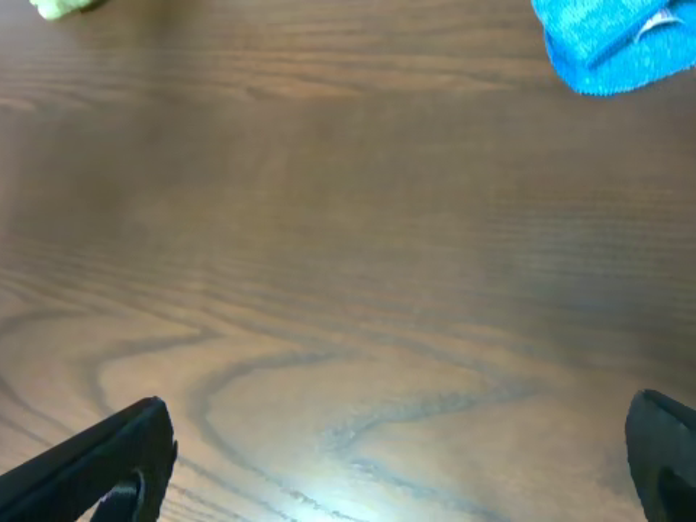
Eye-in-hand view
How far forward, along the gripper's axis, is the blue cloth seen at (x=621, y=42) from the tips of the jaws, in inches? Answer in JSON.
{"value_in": 8}
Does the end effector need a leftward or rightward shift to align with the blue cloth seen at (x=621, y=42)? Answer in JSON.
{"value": "right"}
